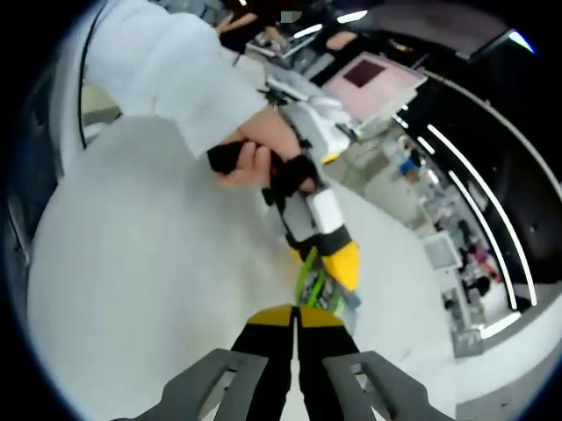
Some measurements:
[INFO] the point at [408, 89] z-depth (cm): 29
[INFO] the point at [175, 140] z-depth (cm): 22
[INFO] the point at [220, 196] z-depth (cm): 22
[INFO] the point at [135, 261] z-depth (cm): 12
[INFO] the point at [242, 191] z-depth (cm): 25
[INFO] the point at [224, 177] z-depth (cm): 16
